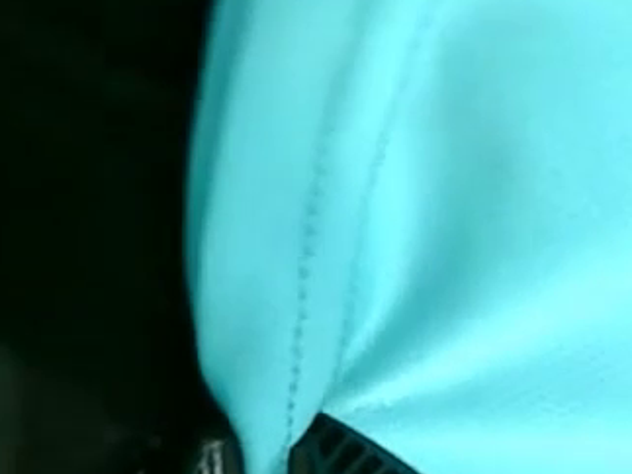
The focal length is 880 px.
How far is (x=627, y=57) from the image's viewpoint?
0.13 meters

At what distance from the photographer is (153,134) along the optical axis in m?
0.13

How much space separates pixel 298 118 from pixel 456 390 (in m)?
0.05

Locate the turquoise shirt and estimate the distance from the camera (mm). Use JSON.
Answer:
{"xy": [607, 249], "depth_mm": 131}

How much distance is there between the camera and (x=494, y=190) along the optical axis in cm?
13.1

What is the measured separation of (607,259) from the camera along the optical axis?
0.432 ft

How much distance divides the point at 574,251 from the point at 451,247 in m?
0.02

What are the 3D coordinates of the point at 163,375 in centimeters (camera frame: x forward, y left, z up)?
(13.8, 2.4, -2.2)

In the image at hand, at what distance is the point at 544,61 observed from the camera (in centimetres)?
12.8

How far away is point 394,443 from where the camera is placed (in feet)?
0.45

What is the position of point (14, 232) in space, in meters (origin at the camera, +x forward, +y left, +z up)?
(0.138, 0.046, 0.001)

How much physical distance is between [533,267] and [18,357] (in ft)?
0.27

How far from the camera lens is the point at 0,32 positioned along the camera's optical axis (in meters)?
0.13

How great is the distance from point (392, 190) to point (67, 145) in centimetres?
4.9

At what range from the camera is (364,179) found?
0.13 metres
